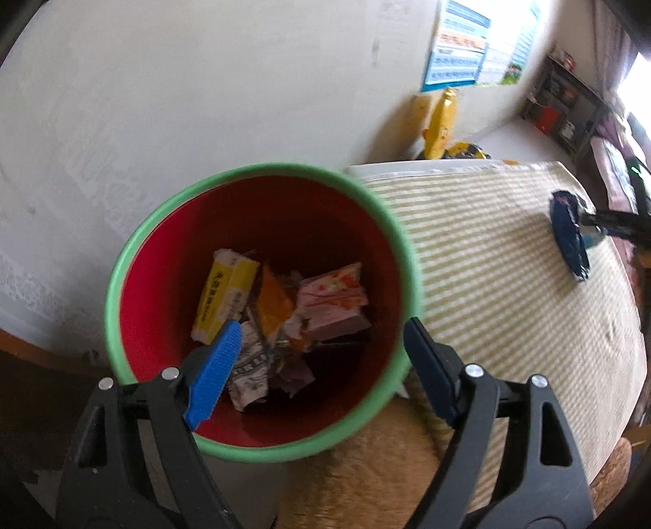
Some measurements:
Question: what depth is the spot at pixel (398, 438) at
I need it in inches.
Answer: The depth is 5.6 inches.

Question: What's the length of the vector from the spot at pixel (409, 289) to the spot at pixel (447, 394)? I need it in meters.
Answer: Somewhere around 0.098 meters.

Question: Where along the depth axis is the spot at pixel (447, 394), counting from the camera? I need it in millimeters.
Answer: It's 63 millimeters away.

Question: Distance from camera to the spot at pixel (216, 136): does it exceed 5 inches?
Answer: yes

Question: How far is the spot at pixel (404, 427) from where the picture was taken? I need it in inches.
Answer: Close to 5.9 inches.

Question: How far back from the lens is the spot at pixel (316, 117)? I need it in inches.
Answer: Around 15.4 inches.

